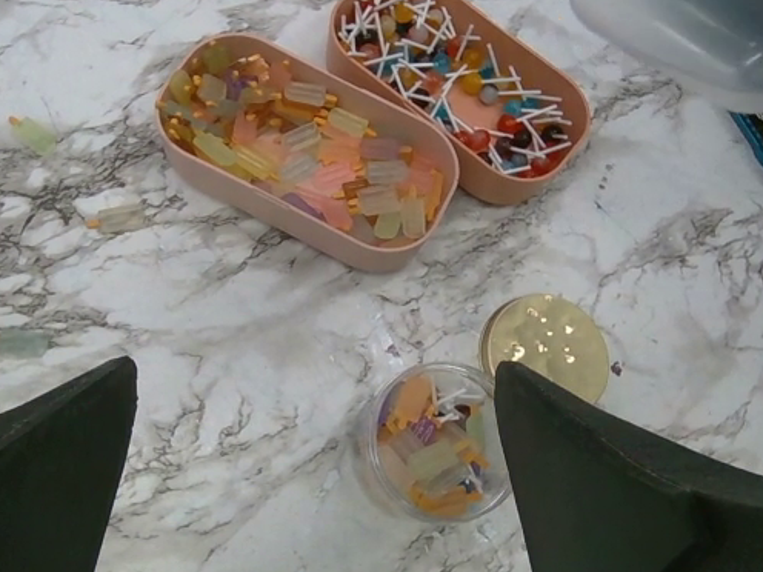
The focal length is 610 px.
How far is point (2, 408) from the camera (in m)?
0.339
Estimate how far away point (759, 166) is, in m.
0.476
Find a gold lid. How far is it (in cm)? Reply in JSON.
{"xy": [540, 329], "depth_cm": 39.1}
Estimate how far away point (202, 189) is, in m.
0.392
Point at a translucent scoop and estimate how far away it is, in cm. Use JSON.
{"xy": [725, 13], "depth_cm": 24.4}
